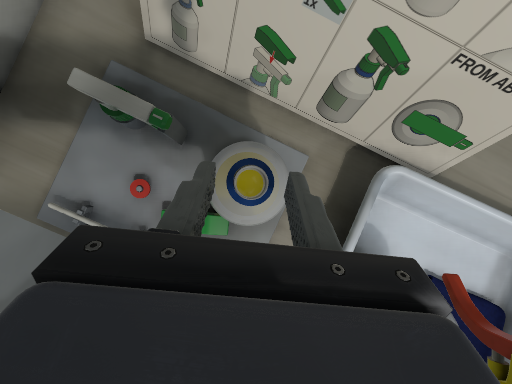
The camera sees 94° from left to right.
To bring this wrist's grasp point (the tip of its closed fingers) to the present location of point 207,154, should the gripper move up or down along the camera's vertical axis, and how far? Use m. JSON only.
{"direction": "up", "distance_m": 0.040}

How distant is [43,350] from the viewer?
45 millimetres

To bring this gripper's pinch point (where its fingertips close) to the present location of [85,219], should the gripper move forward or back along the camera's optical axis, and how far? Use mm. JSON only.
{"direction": "forward", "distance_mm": 120}

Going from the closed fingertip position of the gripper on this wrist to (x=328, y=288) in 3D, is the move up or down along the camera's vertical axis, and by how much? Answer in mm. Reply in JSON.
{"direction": "down", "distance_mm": 35}

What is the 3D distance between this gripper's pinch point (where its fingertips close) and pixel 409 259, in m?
0.104

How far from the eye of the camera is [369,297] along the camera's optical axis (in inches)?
2.57

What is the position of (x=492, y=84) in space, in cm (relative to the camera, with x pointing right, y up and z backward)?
(21.7, 9.9, -22.0)

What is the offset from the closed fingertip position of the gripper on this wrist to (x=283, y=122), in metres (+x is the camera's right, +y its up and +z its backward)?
(0.040, 0.085, -0.160)

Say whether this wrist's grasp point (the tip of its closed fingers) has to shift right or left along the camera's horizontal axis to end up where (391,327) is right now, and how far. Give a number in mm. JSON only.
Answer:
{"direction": "right", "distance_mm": 36}

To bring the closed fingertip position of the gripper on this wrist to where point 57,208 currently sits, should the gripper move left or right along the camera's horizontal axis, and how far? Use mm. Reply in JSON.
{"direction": "left", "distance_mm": 229}

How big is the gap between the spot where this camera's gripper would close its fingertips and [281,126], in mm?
182

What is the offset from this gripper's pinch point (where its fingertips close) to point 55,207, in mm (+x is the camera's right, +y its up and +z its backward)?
(-232, -27, -117)

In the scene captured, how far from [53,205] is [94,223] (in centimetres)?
5.1

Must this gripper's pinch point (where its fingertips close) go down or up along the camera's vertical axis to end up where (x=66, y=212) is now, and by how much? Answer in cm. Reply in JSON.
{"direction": "down", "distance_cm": 3.3}

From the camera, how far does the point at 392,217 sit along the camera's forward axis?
33.3 centimetres

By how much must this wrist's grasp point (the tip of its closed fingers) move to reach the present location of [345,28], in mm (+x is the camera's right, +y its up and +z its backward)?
(87, 144, -60)

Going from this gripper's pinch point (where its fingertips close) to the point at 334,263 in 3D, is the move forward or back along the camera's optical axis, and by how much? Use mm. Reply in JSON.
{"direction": "back", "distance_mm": 89}

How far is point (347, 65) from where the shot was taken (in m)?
0.249
